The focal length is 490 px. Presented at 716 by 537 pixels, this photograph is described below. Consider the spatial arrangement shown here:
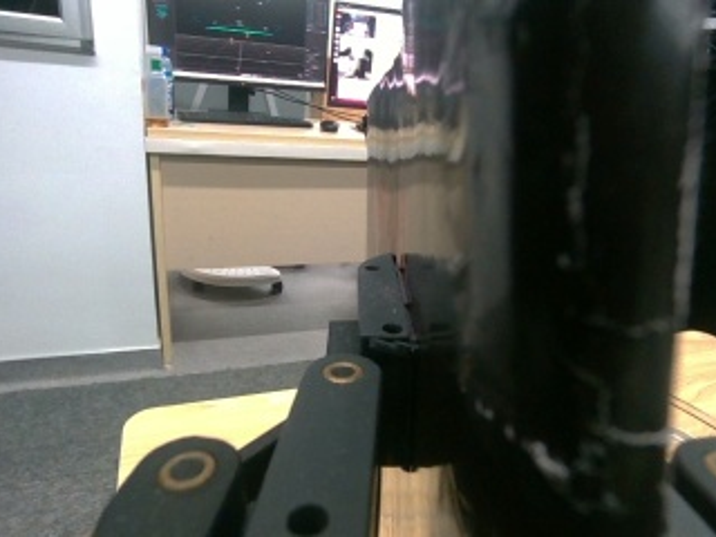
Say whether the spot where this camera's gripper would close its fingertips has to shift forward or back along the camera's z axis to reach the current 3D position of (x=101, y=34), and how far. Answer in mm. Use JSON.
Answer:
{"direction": "forward", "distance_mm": 1052}

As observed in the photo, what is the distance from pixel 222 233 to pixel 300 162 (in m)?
0.317

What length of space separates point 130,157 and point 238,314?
2.520 ft

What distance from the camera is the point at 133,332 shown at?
145.0cm

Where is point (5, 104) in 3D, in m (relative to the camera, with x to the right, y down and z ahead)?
(-0.847, -0.395, 1.149)

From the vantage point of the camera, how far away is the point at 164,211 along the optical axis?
1.369 m

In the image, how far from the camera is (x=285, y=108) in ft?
5.871

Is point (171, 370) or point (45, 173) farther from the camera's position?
point (171, 370)

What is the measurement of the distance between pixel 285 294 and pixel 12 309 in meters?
0.998

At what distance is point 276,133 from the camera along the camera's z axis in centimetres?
150.2

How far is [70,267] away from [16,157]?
0.309 metres

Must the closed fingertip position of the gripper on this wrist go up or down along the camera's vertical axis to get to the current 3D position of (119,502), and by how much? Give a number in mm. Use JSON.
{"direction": "down", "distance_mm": 20}

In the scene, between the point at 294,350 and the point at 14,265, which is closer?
the point at 14,265

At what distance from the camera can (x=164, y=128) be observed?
4.424ft

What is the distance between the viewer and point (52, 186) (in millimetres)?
1243

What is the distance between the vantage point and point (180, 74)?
1.600 meters

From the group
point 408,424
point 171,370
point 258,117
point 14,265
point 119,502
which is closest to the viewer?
point 119,502

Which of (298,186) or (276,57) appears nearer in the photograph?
(298,186)

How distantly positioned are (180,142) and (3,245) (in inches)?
20.92

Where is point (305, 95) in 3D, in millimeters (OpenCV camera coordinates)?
(-194, -639, 1781)

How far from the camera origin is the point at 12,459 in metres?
1.124

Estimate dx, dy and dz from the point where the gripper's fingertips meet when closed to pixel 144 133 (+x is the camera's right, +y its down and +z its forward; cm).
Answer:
(-57.6, -36.5, 116.1)

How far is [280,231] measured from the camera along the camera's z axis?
1504 mm

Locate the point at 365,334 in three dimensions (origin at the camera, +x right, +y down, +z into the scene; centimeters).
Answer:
(0.1, 1.2, 9.1)

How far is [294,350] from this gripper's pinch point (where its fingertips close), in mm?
1595

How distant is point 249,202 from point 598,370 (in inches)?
57.15

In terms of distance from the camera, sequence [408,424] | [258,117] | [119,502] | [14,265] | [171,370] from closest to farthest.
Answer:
[119,502]
[408,424]
[14,265]
[171,370]
[258,117]
